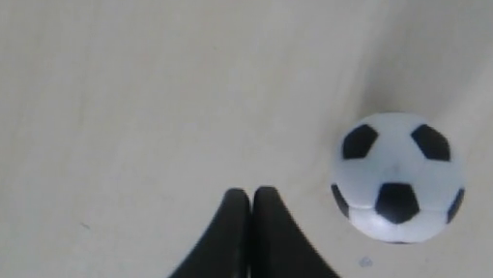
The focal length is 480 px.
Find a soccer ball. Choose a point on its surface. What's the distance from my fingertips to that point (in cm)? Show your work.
Where the fingertips would meet: pixel (253, 222), depth ≈ 12.0 cm
Soccer ball: pixel (397, 178), depth ≈ 11.2 cm
Forward = object depth - fingertip depth = 11.2 - 12.0 = -0.8 cm
Right of the fingertips ≈ 3.4 cm
Down from the fingertips ≈ -1.3 cm
Total distance = √(forward² + right² + down²) = √((-0.8)² + 3.4² + (-1.3)²) = 3.7 cm
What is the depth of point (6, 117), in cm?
14.1
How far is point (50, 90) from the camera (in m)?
0.14
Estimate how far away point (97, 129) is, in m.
0.14
